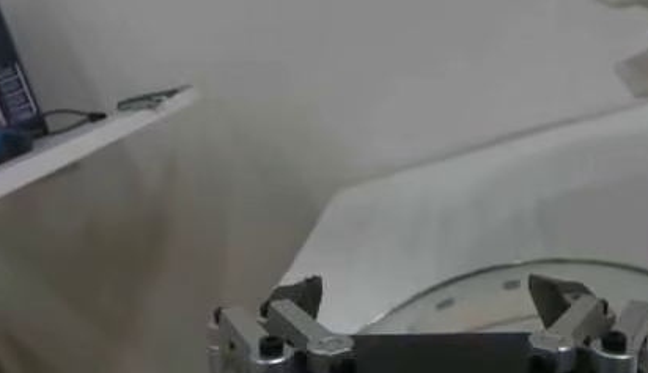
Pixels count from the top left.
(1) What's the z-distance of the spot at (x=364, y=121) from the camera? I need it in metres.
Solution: 0.741 m
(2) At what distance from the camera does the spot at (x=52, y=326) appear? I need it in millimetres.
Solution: 1101 mm
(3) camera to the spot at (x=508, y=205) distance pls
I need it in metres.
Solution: 0.512 m
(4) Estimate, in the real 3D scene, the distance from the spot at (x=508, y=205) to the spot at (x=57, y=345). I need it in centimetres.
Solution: 98.1 cm
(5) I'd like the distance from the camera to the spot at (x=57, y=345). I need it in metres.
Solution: 1.120 m
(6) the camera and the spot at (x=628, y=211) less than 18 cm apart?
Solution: no
